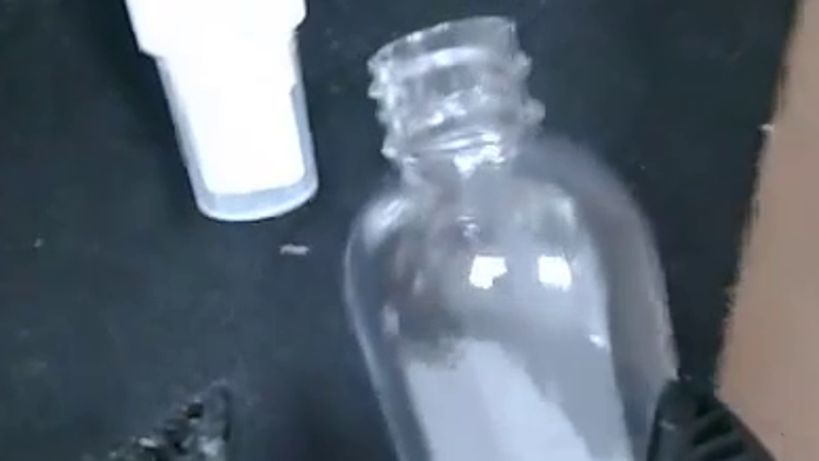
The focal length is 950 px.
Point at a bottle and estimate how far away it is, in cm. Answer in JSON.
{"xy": [504, 285], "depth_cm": 12.0}
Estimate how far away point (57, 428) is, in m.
0.160
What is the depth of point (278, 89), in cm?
12.7
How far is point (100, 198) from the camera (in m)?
0.144
